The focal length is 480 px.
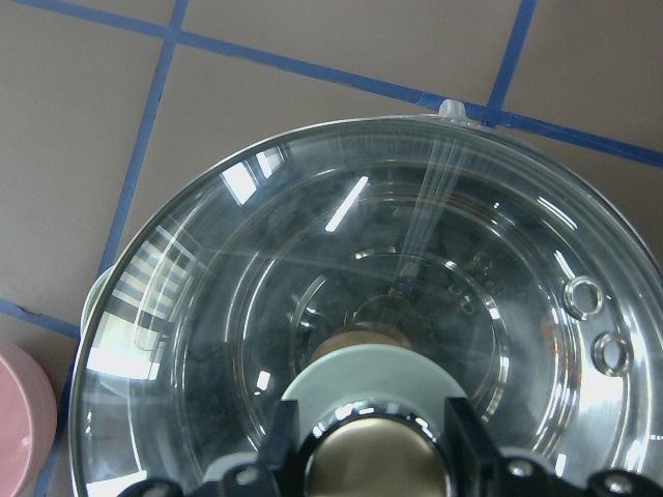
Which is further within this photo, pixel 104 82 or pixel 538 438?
pixel 104 82

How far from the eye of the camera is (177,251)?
8.27 inches

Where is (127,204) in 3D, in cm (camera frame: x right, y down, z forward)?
(-15.8, -3.1, 36.0)

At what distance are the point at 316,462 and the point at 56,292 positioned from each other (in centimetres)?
31.7

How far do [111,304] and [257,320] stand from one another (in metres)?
0.08

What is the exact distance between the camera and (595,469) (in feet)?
0.68

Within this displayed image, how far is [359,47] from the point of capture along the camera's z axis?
33.8 centimetres

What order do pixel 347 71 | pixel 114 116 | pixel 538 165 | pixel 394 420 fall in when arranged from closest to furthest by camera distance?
pixel 394 420
pixel 538 165
pixel 347 71
pixel 114 116

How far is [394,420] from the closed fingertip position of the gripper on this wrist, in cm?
3.2

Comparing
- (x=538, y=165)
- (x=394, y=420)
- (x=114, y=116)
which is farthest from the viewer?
(x=114, y=116)

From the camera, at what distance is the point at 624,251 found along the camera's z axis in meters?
0.18

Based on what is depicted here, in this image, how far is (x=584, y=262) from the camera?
197mm

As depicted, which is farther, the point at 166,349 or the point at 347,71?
the point at 347,71

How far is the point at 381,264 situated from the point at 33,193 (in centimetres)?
28.7

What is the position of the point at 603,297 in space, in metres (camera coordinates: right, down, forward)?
(0.110, 0.022, 0.197)

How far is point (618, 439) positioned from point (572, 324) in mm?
50

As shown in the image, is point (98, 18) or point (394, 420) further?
point (98, 18)

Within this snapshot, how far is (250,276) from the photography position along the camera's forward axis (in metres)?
0.25

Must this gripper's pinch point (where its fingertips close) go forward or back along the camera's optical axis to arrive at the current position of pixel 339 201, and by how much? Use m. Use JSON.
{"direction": "forward", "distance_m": 0.069}

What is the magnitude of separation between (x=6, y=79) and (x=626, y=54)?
0.46 metres

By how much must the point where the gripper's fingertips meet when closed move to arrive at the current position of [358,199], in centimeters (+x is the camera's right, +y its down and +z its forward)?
(-0.1, -8.2, 6.9)

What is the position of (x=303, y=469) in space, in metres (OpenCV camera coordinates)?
(-0.010, 0.061, 0.131)

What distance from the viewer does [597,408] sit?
0.679ft

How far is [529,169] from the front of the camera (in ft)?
0.62

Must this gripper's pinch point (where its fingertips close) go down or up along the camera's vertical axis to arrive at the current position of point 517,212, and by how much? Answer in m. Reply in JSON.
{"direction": "up", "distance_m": 0.074}

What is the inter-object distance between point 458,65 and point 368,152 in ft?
0.54

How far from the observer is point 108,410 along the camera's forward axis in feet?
0.66
